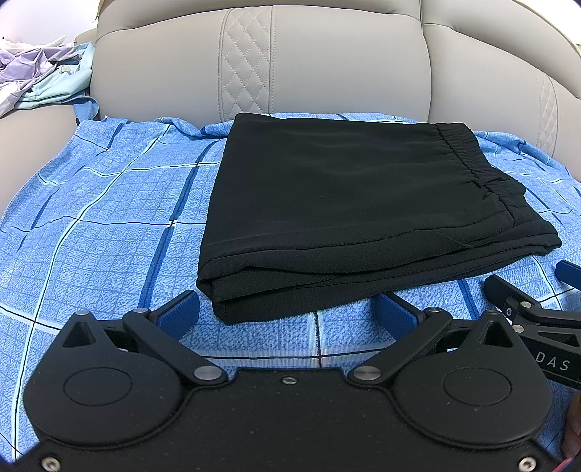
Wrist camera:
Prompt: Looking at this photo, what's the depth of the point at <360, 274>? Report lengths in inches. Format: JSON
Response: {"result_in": 5.5}

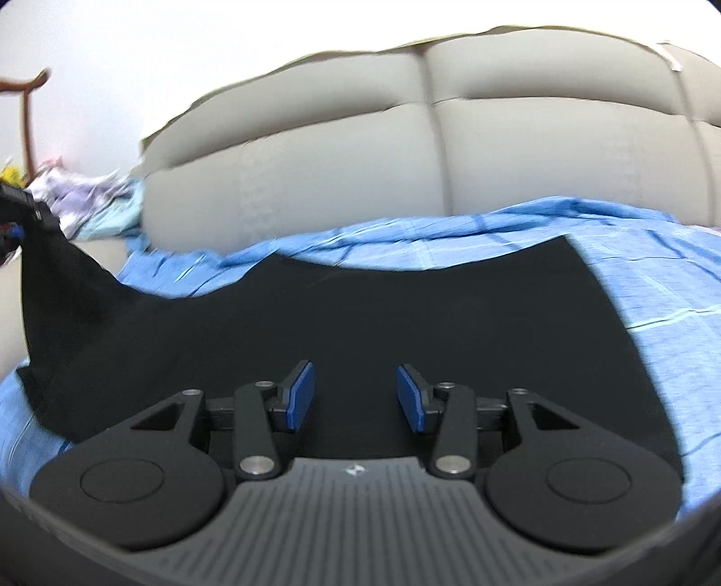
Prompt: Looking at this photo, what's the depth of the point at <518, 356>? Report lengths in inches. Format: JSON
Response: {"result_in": 6.1}

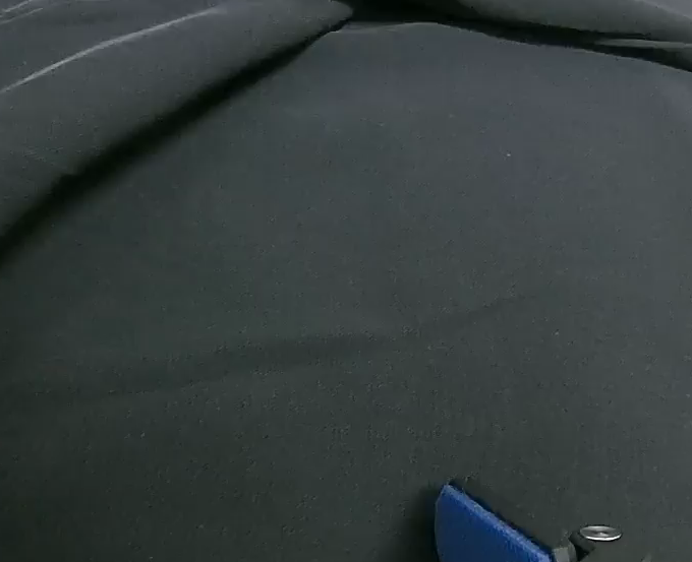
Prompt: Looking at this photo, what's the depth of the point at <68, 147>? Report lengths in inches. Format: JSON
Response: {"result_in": 6.2}

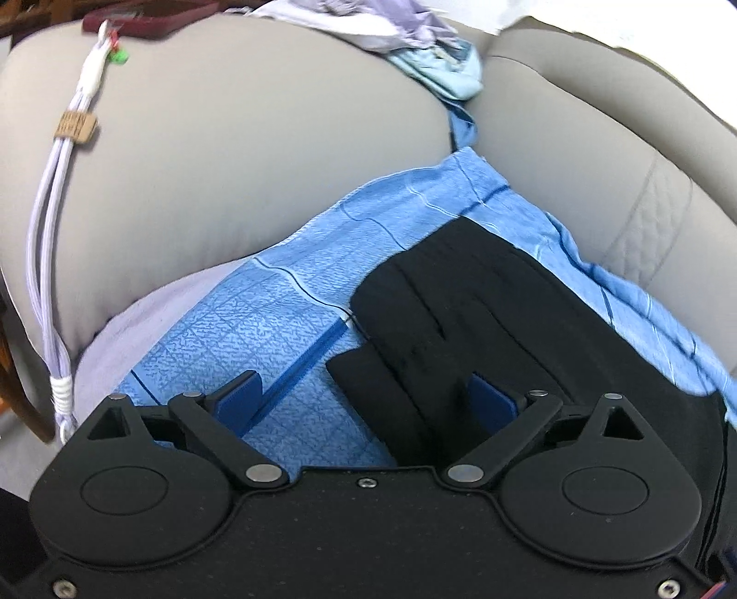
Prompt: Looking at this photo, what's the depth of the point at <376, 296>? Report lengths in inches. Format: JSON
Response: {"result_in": 6.7}

